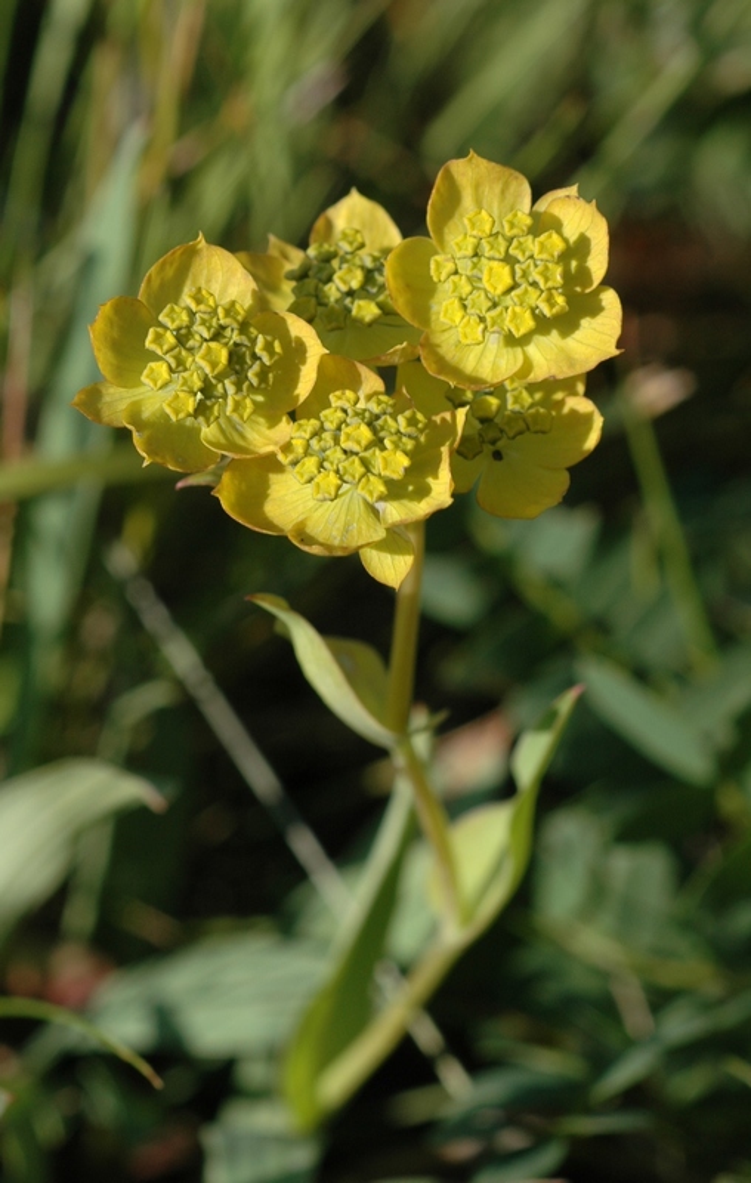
(1) depth of the yellow flower at pixel (x=198, y=363)
Tell me briefly.
Solution: From the lens, the yellow flower at pixel (x=198, y=363) is about 11.6 cm away.
(2) Need to know if the bupleurum plant is further from the camera than the pointed leaf at pixel (x=351, y=967).
Solution: no
(3) distance from camera to the flower stalk at pixel (x=399, y=726)? Tell me briefly.
Solution: Along the camera's viewing axis, the flower stalk at pixel (x=399, y=726) is 12.6 cm out.
